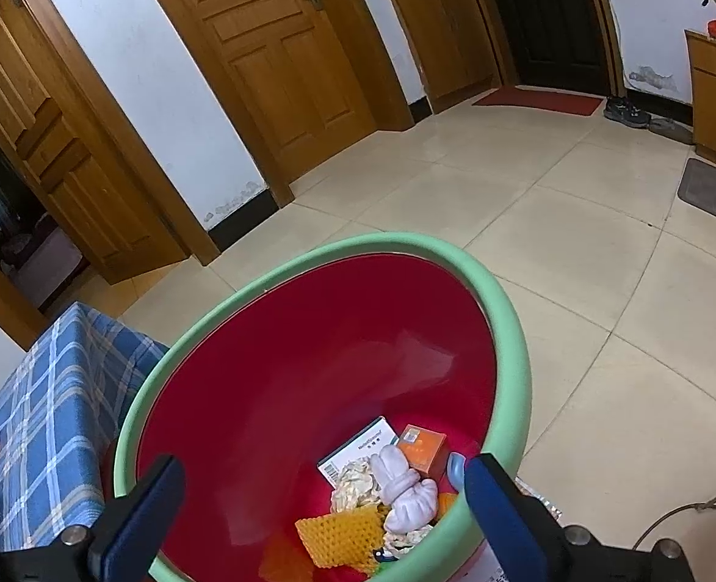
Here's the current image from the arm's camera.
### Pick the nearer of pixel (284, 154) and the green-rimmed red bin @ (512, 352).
Looks like the green-rimmed red bin @ (512, 352).

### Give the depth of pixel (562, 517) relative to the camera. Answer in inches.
Pixel (562, 517) sits about 18.7 in away.

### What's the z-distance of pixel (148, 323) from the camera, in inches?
57.1 in.

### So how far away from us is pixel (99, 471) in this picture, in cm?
18.1 cm or so.

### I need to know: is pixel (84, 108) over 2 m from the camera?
No.

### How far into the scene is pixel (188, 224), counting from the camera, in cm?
It's roughly 149.1 cm from the lens.

